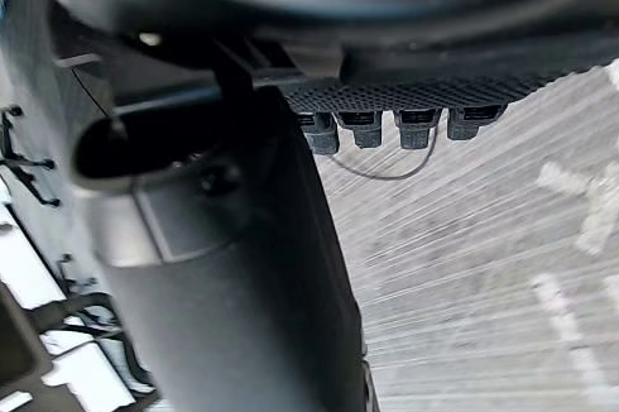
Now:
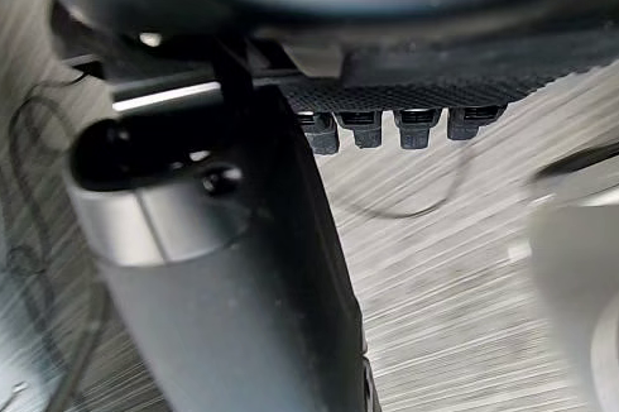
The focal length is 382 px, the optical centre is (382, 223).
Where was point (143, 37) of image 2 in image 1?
on the gripper
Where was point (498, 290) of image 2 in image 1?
[458, 243]
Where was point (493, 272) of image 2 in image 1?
[453, 229]
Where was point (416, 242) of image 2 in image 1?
[398, 202]
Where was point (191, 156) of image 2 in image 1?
on the gripper
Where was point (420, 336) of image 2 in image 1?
[406, 275]
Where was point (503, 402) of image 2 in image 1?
[467, 329]
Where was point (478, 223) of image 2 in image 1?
[440, 190]
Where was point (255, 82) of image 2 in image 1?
on the gripper
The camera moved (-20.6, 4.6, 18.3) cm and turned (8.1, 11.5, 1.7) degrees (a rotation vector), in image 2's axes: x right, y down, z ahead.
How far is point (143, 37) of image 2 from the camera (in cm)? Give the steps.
In image 1: it moves with the camera, so can't triangulate
Depth by eye ≈ 4.8 cm
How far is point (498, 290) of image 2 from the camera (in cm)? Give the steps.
In image 1: (458, 243)
Lens distortion: small
With the camera's turn undone = (458, 243) rotated by (-8.1, -11.5, -1.7) degrees = (382, 296)
Parallax in x = 382 - 498 = -116 px
Pixels from centre = 382 - 382 = 0 px
Depth = (focal length × move right - pixels from centre × move ahead) / parallax = (382 × (-20.6) - 0 × 18.3) / (-116) = (-7869.2 - 0) / (-116) = -7869.2 / (-116) = 67.8 cm
